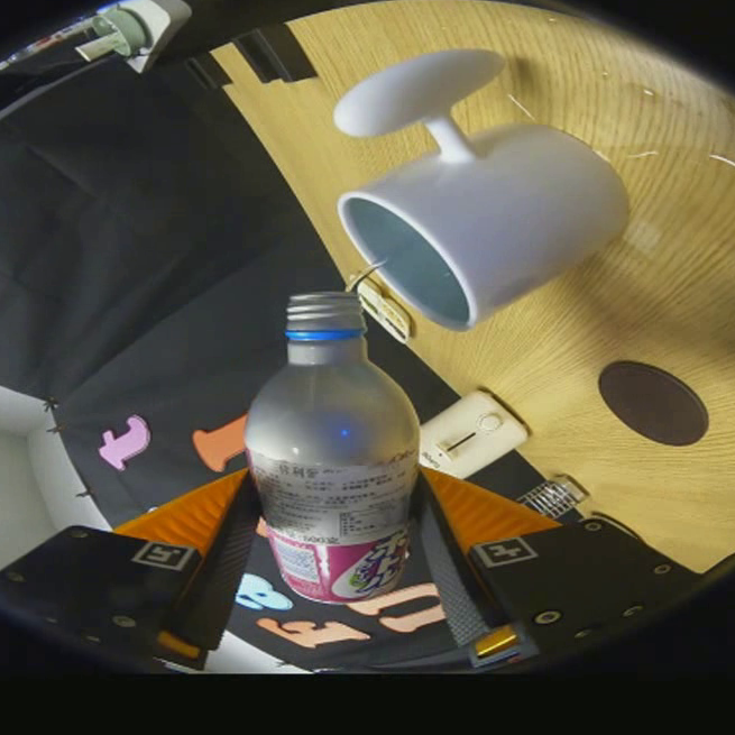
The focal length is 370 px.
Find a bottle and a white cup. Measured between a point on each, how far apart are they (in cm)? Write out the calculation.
Bottle: at (331, 428), depth ≈ 10.5 cm
White cup: at (501, 209), depth ≈ 8.8 cm
Gap in the image plane ≈ 8.6 cm
Depth gap = 10.5 - 8.8 = 1.7 cm
Distance = sqrt(gap in the image plane^2 + depth gap^2) = sqrt(8.6^2 + 1.7^2) = 8.8 cm
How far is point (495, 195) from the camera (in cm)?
8.8
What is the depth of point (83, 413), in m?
1.06
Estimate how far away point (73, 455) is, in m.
1.03
